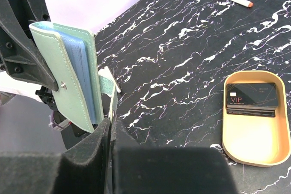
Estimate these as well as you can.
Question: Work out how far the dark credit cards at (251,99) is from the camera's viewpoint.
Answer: approximately 37.9 centimetres

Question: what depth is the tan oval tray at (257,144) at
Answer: approximately 36.0 centimetres

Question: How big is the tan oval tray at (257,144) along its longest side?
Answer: approximately 19.2 centimetres

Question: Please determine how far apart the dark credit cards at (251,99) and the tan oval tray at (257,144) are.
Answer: approximately 9.1 centimetres

